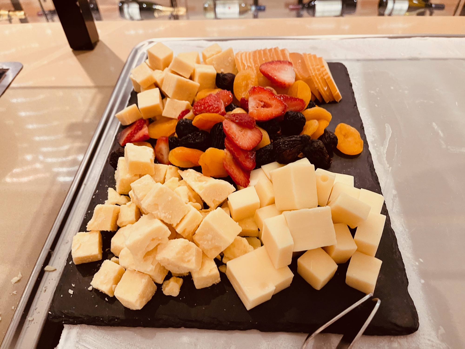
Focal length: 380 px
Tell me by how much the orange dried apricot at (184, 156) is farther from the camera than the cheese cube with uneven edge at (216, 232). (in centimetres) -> 5.1 cm.
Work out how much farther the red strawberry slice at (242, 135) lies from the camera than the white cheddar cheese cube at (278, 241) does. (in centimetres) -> 5.6 cm.
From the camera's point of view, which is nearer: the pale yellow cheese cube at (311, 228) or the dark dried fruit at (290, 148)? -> The pale yellow cheese cube.
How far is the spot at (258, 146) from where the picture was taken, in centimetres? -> 28.2 cm.
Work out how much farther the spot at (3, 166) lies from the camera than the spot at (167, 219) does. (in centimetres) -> 8.7 cm.
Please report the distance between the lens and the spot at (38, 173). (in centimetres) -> 31.1 cm.
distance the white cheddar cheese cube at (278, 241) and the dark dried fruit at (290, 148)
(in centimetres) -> 7.9 cm.
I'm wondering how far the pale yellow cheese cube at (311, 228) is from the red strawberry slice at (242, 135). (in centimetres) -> 8.7 cm.
